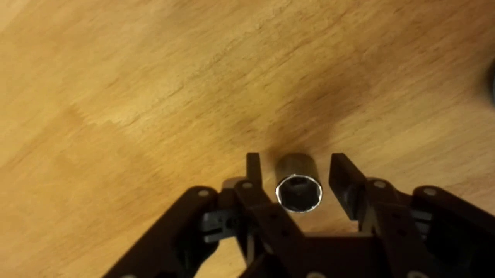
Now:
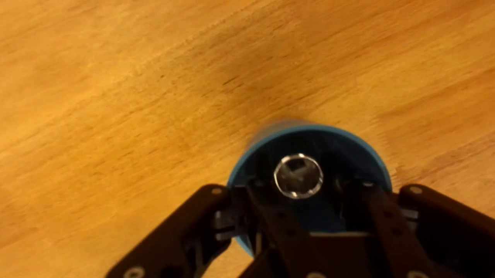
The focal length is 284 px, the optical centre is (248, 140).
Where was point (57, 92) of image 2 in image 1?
[200, 32]
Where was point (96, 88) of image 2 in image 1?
[249, 20]
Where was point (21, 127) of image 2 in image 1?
[159, 84]
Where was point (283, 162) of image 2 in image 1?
moved
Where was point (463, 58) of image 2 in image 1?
out of view
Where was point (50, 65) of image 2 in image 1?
out of view
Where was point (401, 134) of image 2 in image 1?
out of view
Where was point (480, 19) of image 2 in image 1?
out of view
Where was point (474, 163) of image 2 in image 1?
out of view
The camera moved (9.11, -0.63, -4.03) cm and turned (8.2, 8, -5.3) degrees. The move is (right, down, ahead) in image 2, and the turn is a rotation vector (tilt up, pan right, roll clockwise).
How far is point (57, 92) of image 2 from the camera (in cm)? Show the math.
In image 1: (200, 32)
Lens distortion: small
With the camera's turn undone = (200, 32) rotated by (-8.2, -8, 5.3) degrees = (169, 68)
Parallax in x = 169 - 57 = 112 px
Pixels from centre = 169 - 248 = -79 px
Depth = (focal length * move right - pixels from centre * move ahead) / parallax = (284 * 9.11 - (-79) * (-4.03)) / 112 = (2587.24 - 318.37) / 112 = 2268.87 / 112 = 20.3 cm
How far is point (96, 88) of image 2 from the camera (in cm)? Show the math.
In image 1: (249, 20)
Lens distortion: small
With the camera's turn undone = (249, 20) rotated by (-8.2, -8, 5.3) degrees = (219, 64)
Parallax in x = 219 - 96 = 123 px
Pixels from centre = 219 - 248 = -29 px
Depth = (focal length * move right - pixels from centre * move ahead) / parallax = (284 * 9.11 - (-29) * (-4.03)) / 123 = (2587.24 - 116.87) / 123 = 2470.37 / 123 = 20.1 cm
